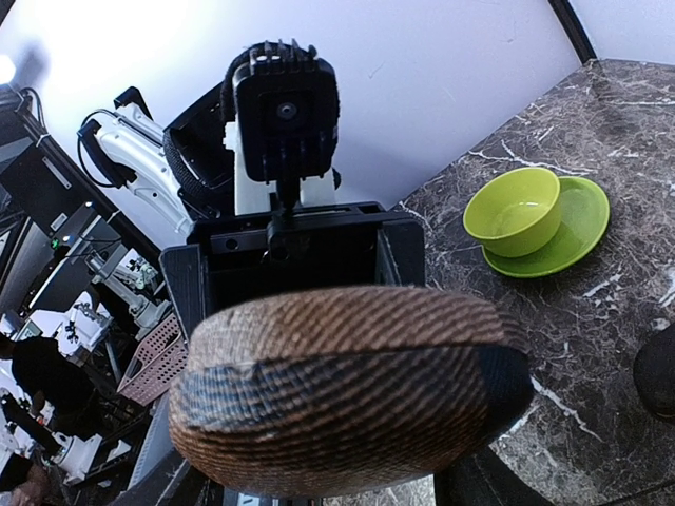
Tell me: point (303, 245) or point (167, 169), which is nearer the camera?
Of point (303, 245) and point (167, 169), the shallower in depth is point (303, 245).
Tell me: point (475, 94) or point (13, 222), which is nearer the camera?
Of point (475, 94) and point (13, 222), the shallower in depth is point (475, 94).
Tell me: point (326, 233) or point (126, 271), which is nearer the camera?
Of point (326, 233) and point (126, 271), the shallower in depth is point (326, 233).
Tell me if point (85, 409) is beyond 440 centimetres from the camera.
no
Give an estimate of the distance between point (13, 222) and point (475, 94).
The distance of point (13, 222) from point (475, 94) is about 515.8 centimetres.
